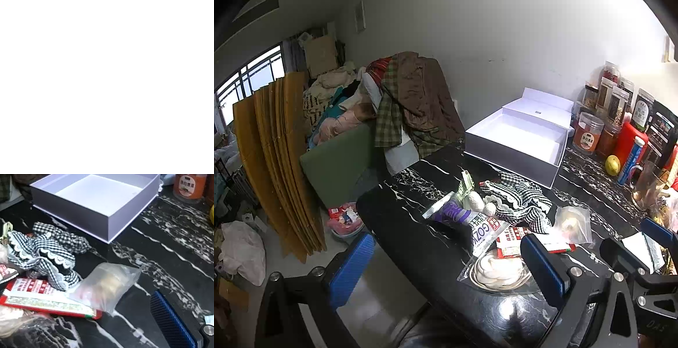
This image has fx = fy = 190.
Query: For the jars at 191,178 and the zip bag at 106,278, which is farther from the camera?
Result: The jars is further.
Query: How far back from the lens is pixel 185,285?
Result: Roughly 0.280 m.
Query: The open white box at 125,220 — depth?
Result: 0.356 m.
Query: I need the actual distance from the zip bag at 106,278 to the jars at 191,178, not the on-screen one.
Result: Around 0.325 m, point to point.
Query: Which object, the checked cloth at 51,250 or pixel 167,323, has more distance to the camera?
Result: That would be the checked cloth at 51,250.
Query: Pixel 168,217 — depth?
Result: Its depth is about 0.394 m.
